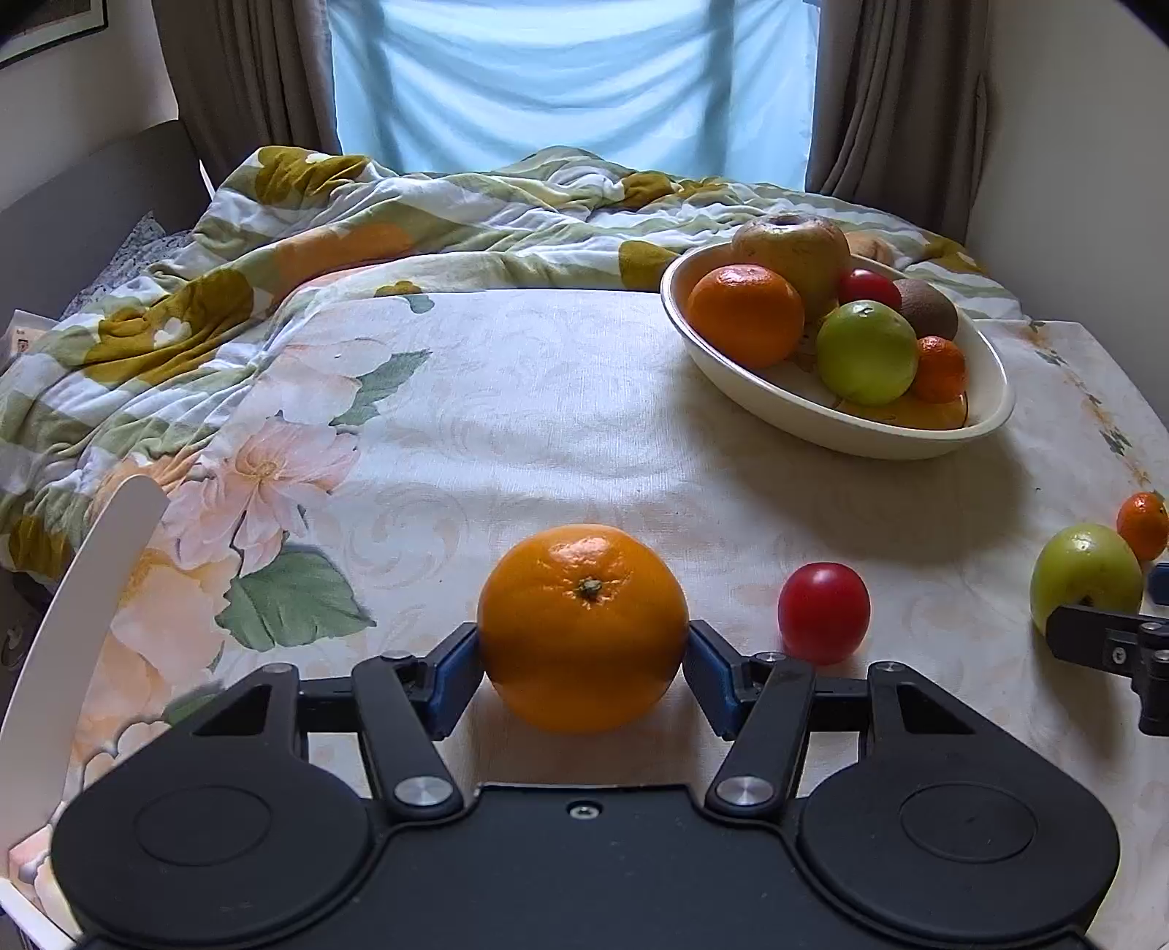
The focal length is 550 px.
Operator: Can I get the width of the large orange near (583, 628)? Tell me briefly.
Robot: Edge to edge, the large orange near (583, 628) spans 5.2cm.
Operator: Judging from the image, how far is the small red fruit near (824, 613) from the rumpled floral quilt near (293, 241)? Answer in a sentence.
Robot: The distance from the small red fruit near (824, 613) to the rumpled floral quilt near (293, 241) is 90.9cm.
